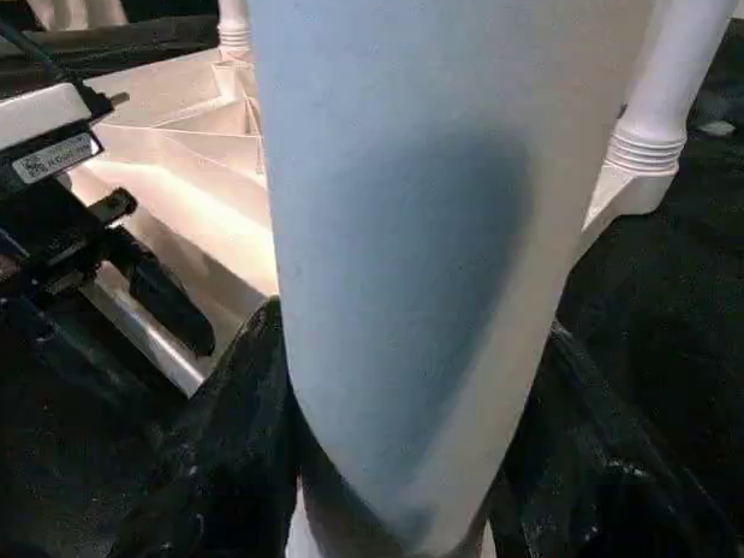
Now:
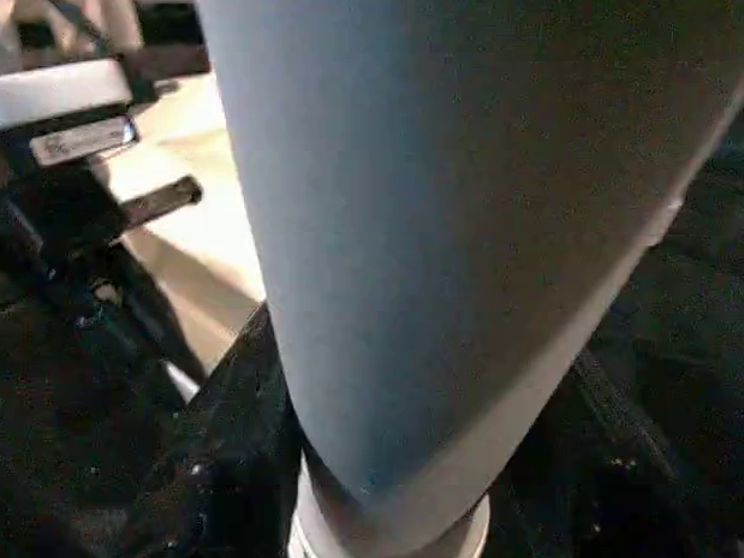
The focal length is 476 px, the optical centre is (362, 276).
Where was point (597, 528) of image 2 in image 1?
on the gripper
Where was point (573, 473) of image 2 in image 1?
on the gripper
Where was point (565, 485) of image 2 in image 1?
on the gripper
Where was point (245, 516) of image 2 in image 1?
on the gripper
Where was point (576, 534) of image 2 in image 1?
on the gripper
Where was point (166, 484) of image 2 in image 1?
on the gripper
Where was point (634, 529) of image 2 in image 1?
on the gripper
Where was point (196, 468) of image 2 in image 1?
on the gripper
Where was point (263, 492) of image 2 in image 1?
on the gripper
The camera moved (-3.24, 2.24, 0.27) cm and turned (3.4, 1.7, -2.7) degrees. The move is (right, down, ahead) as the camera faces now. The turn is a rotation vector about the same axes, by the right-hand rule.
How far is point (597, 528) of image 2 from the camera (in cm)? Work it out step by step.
In image 1: it moves with the camera, so can't triangulate
Depth ≈ 6.4 cm
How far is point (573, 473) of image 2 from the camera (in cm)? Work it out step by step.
In image 1: it moves with the camera, so can't triangulate
Depth ≈ 6.9 cm
